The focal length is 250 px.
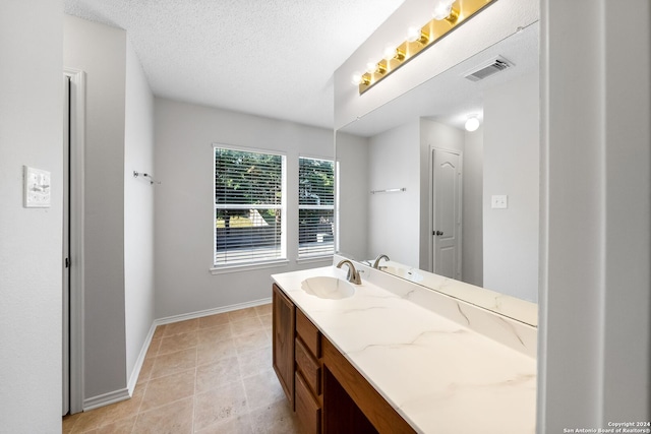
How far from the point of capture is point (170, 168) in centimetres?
270

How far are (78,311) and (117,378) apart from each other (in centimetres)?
52

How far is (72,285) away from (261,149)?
2.19m

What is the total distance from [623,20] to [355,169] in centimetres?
175

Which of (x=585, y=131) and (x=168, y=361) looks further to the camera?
(x=168, y=361)

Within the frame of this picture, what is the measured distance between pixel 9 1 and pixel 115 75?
1139mm

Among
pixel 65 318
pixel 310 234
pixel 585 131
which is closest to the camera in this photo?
pixel 585 131

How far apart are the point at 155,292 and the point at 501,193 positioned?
318cm

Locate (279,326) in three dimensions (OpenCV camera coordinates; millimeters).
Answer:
(-310, 736, 1646)

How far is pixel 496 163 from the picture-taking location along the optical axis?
1033 millimetres

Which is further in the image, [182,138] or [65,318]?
[182,138]

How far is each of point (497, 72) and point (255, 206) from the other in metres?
2.70

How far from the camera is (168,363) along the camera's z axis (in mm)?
2018

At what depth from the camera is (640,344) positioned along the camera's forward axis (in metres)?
0.23

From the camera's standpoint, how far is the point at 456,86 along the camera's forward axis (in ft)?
3.93

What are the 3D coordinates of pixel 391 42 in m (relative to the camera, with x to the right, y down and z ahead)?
(0.42, -1.12, 1.57)

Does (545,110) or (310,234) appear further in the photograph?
(310,234)

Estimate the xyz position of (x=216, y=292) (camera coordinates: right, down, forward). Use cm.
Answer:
(-132, 91, 296)

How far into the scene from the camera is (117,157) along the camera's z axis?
1.62 metres

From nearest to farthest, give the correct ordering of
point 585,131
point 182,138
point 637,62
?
1. point 637,62
2. point 585,131
3. point 182,138

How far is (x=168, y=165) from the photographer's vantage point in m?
2.69

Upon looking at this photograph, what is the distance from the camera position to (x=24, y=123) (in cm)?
75

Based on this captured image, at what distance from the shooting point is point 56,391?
0.91 m
